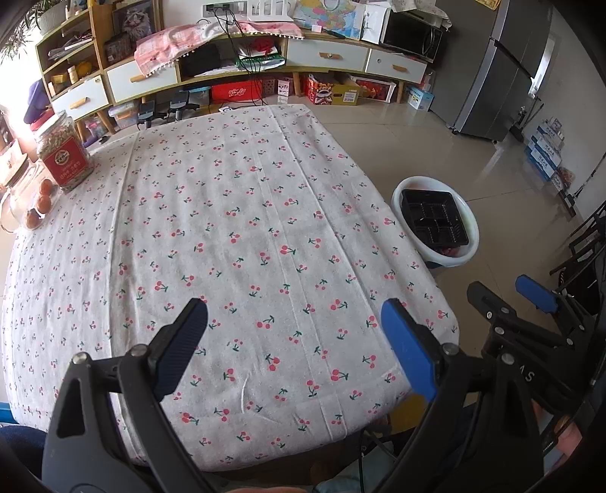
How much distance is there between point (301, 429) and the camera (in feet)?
0.54

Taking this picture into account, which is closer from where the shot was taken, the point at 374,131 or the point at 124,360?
the point at 124,360

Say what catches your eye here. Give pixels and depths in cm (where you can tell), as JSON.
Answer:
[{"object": "cherry-print tablecloth", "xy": [227, 228], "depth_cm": 28.3}, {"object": "red label", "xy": [64, 152]}]

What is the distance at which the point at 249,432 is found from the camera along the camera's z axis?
0.16m

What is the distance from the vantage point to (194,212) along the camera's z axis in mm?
291

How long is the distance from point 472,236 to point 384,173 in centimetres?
57.8

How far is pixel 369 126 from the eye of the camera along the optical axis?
3.489ft

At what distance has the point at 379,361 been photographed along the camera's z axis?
0.670 ft

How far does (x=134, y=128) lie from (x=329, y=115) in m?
1.06

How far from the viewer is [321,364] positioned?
20.3 centimetres

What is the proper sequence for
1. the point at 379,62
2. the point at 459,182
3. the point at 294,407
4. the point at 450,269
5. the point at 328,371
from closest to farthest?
the point at 294,407 → the point at 328,371 → the point at 450,269 → the point at 459,182 → the point at 379,62

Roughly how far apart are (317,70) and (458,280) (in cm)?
119.0

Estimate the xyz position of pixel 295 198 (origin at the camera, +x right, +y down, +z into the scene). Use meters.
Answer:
(0.003, -0.055, 0.317)

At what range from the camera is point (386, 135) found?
103.7 cm

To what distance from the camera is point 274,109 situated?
1.471ft

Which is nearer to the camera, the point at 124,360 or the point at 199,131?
the point at 124,360

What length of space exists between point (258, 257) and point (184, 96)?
1085 millimetres

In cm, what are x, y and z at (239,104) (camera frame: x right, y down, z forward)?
(-28.7, -71.4, 107.4)
